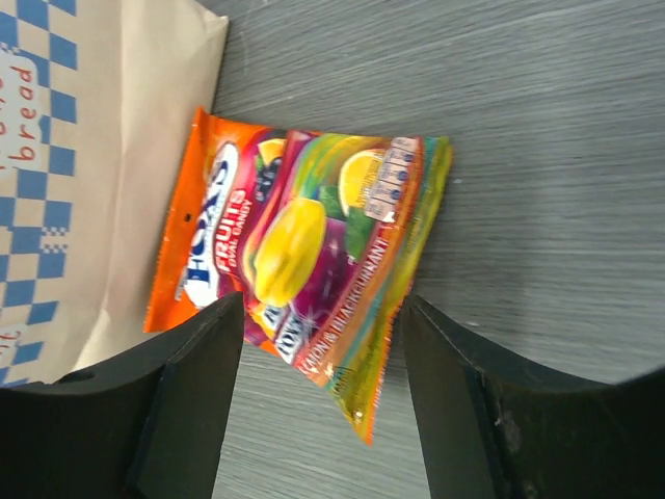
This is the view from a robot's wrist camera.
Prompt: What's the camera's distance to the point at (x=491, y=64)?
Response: About 173mm.

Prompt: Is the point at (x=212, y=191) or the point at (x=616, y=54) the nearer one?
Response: The point at (x=616, y=54).

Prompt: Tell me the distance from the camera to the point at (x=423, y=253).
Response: About 189mm.

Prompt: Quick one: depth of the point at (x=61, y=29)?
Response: About 175mm.

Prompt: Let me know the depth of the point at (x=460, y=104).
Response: About 180mm.

